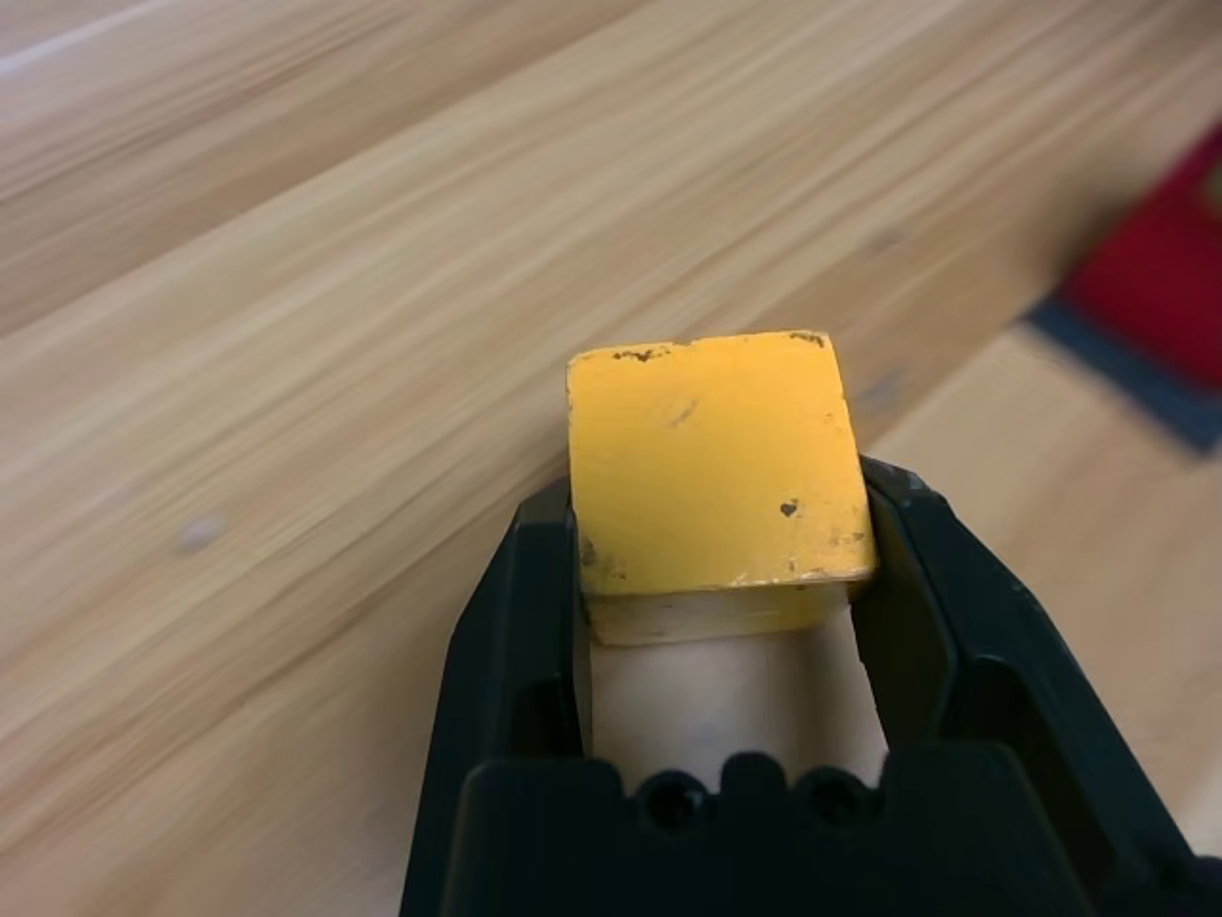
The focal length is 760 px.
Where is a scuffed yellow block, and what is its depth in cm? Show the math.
Position in the image: (716, 469)
Endpoints: (571, 502), (860, 472)
Apparent size = √((860 - 571)² + (502 - 472)²) = 291 px
Physical size ≈ 4.1 cm
Distance from the camera = focal length · physical size / apparent size = 760 · 4.1 / 291 = 10.7 cm
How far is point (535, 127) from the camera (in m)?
0.21
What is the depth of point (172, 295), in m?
0.18
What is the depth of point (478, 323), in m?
0.18
